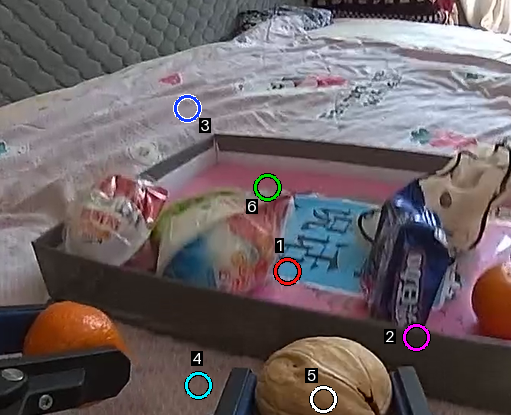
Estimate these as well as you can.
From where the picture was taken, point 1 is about 0.27 meters away.
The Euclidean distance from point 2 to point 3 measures 0.48 meters.
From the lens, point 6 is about 0.39 meters away.
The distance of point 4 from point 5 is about 0.12 meters.
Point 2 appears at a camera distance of 0.17 meters.
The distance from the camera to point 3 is 0.59 meters.
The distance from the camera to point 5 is 0.10 meters.
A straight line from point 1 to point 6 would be 0.13 meters long.
